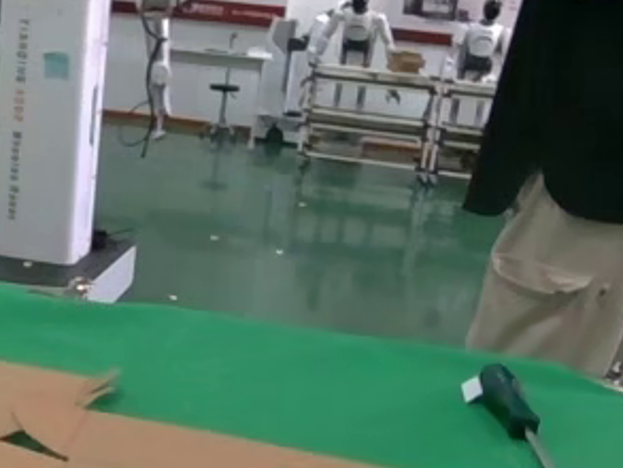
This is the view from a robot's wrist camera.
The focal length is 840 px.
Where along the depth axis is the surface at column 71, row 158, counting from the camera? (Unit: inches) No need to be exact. Roughly 95 inches from the viewpoint.
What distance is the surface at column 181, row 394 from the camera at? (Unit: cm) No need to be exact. Estimated at 64 centimeters.
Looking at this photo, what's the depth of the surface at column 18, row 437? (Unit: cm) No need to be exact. About 44 centimeters from the camera.
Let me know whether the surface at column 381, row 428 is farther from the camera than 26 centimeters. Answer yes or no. Yes.
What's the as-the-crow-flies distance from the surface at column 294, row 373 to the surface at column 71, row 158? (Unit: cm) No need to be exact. I'd say 188 centimeters.
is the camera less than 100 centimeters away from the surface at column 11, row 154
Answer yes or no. No.
